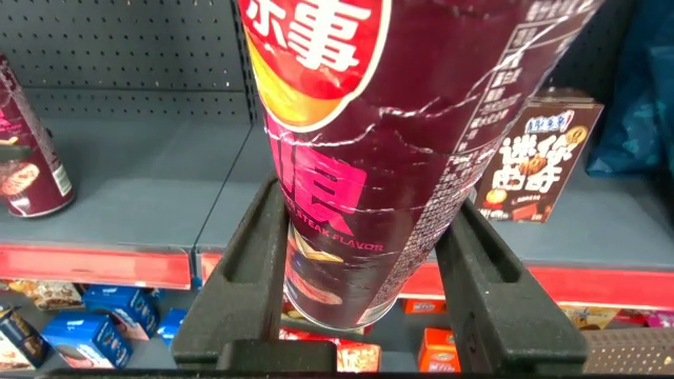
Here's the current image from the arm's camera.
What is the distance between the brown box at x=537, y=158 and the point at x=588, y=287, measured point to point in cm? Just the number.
14.8
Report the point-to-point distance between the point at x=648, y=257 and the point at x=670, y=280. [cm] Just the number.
2.8
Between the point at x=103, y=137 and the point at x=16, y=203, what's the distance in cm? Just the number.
21.0
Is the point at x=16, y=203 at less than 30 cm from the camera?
No.
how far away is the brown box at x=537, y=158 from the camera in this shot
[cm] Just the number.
35.1
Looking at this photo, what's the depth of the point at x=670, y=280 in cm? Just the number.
34.8
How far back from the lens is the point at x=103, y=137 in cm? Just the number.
55.7
